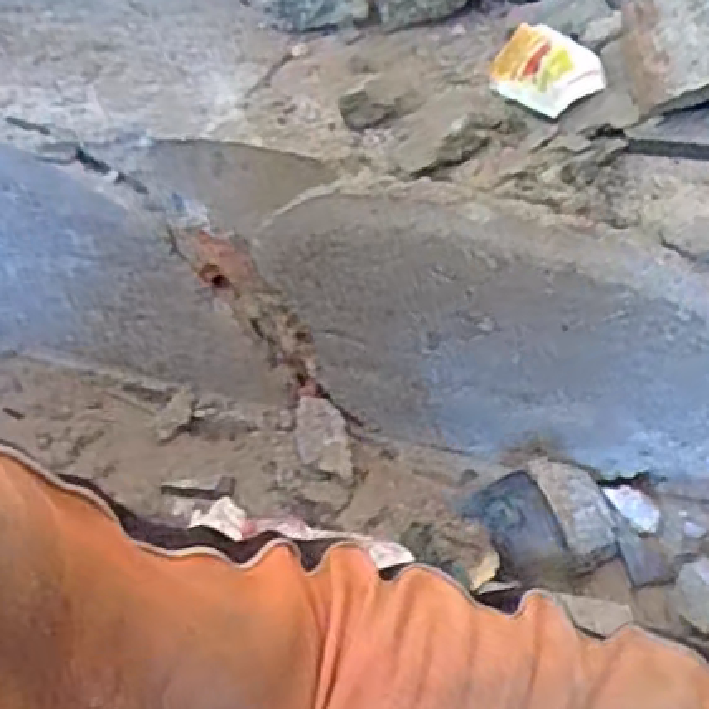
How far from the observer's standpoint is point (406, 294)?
0.44m

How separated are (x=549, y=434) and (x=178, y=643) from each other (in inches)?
9.45

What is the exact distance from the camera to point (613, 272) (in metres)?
0.38

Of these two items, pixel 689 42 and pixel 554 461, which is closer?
pixel 689 42

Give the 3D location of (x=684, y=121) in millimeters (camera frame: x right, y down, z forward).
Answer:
(141, -98, 381)

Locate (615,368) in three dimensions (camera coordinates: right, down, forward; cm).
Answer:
(12.0, 0.7, 41.3)

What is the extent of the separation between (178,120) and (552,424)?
23.6cm

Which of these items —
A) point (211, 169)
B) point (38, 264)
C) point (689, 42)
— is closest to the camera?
point (689, 42)

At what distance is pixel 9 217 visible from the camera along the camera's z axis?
54.4cm

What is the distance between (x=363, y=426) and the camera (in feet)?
1.75

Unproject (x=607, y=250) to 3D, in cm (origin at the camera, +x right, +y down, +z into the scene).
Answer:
(10.4, -4.2, 37.0)

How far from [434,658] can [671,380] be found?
6.34 inches

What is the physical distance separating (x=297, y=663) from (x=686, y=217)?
0.23 metres

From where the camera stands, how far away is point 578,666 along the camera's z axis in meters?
0.34

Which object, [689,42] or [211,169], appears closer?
[689,42]

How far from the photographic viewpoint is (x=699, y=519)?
1.490 ft

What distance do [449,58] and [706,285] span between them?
19.2 cm

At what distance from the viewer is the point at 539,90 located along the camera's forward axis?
0.41 metres

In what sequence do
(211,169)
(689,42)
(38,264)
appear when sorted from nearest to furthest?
(689,42)
(211,169)
(38,264)

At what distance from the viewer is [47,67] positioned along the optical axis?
532 millimetres

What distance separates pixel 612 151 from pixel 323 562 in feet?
0.69

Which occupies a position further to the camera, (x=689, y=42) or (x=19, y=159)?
(x=19, y=159)

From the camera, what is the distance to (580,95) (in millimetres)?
402
